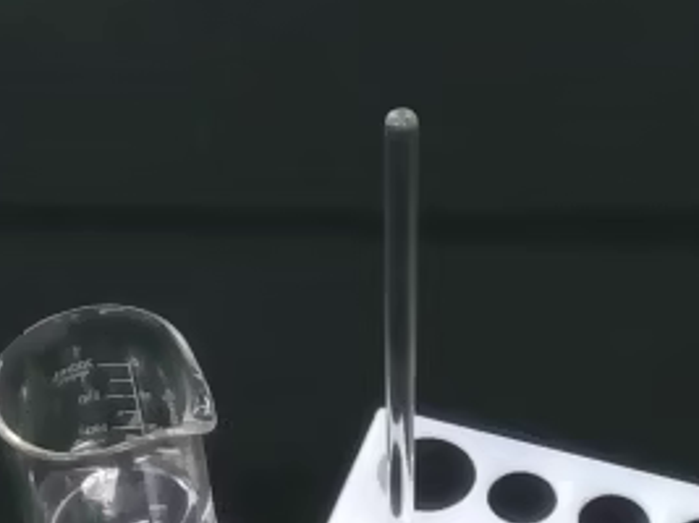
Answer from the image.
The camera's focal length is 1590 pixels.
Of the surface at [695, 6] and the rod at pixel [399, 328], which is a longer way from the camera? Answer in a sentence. Depth comparison of the surface at [695, 6] and the rod at pixel [399, 328]: the farther is the surface at [695, 6].
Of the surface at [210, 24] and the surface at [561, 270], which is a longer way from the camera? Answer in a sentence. Depth comparison of the surface at [210, 24] and the surface at [561, 270]: the farther is the surface at [210, 24].
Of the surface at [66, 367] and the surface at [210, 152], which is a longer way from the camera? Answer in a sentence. Depth comparison of the surface at [66, 367] and the surface at [210, 152]: the farther is the surface at [210, 152].
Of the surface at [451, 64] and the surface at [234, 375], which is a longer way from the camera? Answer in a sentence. Depth comparison of the surface at [451, 64] and the surface at [234, 375]: the farther is the surface at [451, 64].
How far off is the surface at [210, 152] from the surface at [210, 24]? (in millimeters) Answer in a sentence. The 3D distance between the surface at [210, 24] and the surface at [210, 152] comes to 103 mm.
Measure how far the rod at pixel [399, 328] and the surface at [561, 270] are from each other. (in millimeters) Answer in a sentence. The surface at [561, 270] lies at a distance from the rod at pixel [399, 328] of about 279 mm.
